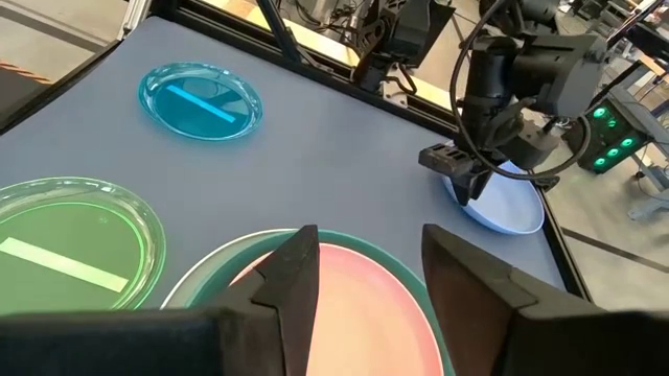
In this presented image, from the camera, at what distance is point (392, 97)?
63.9 cm

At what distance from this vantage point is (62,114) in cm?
36.3

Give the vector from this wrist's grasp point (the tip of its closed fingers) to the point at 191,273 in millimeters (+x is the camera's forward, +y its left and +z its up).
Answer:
(190, 137, -57)

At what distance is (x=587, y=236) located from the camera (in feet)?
8.52

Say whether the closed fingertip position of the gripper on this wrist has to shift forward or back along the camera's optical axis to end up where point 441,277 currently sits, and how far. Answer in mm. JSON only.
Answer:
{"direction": "back", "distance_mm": 21}

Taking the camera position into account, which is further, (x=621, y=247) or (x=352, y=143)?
(x=621, y=247)

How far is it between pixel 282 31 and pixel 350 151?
239 millimetres

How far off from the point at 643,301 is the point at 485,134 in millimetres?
2899

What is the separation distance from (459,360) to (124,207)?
0.34m

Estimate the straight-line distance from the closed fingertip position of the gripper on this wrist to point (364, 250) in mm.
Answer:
242

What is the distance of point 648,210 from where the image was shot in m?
3.04

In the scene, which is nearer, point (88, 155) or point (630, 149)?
point (88, 155)

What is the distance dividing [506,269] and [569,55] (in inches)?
13.55

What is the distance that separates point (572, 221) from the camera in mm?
2648

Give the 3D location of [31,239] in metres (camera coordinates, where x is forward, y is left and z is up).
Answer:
(0.276, 0.249, -0.043)

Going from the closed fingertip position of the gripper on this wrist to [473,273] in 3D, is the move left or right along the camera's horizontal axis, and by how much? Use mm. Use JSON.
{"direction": "right", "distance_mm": 19}

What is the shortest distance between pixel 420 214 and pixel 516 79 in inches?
8.41

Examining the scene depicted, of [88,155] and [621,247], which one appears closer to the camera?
[88,155]

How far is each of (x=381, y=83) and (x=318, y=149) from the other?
0.23m

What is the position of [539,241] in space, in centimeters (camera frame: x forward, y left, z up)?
(56.9, -34.6, -9.2)

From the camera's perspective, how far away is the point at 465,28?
14.713ft

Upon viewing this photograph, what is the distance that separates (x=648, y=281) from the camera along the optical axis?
254.4 cm

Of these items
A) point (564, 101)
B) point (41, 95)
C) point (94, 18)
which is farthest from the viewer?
point (94, 18)

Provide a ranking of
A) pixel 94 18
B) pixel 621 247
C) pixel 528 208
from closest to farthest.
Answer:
pixel 528 208
pixel 94 18
pixel 621 247

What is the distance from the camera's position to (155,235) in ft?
1.04

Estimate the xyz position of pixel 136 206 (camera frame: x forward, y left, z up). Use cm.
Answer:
(32.8, 19.3, -1.8)

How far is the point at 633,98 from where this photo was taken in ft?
11.39
